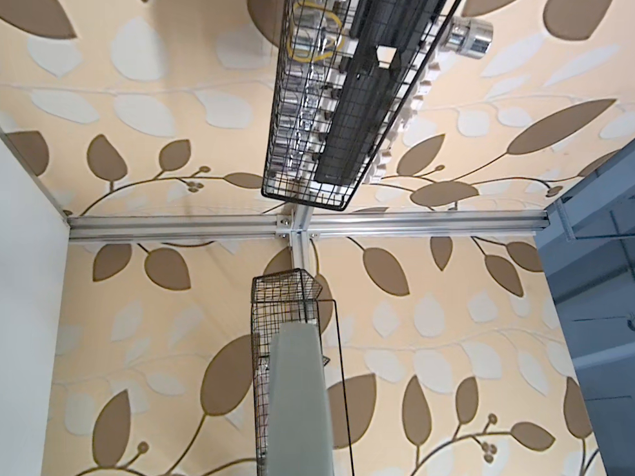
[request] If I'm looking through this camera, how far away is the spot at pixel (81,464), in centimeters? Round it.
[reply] Approximately 64 cm
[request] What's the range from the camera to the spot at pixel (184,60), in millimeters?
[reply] Approximately 498 mm
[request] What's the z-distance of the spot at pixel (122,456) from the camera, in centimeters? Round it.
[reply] Approximately 66 cm
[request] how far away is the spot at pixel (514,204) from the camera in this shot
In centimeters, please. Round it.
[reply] Approximately 92 cm
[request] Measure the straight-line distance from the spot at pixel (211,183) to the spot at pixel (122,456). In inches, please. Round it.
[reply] Approximately 17 in
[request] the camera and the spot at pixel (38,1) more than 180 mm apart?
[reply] Yes
